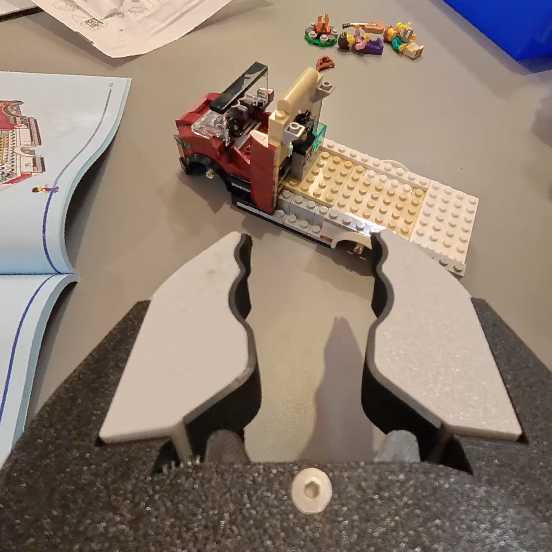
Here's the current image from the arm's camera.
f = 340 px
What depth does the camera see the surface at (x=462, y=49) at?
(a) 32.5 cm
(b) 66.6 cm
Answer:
(a)
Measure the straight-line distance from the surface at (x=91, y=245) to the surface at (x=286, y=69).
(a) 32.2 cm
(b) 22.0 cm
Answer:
(b)
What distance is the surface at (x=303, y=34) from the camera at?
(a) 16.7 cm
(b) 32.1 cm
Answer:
(b)
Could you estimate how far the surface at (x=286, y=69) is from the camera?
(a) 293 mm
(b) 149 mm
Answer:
(a)
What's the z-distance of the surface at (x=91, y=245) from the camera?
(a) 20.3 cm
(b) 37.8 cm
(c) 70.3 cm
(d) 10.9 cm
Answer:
(a)
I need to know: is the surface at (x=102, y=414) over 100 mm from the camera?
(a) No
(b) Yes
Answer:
(a)
